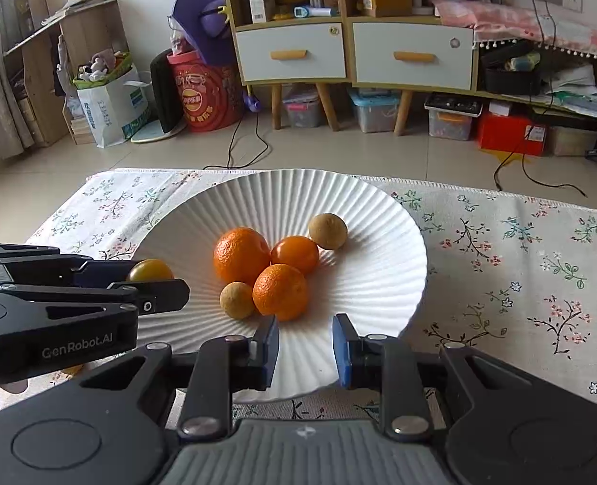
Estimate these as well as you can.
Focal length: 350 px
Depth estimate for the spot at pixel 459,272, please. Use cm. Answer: 25.3cm.
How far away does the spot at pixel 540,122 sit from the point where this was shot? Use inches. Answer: 34.2in.
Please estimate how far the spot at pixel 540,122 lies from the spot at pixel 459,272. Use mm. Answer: 964mm.
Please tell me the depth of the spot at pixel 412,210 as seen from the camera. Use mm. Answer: 309mm.
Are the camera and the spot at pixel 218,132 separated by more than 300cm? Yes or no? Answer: No.
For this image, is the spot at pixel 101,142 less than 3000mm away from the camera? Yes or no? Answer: Yes.
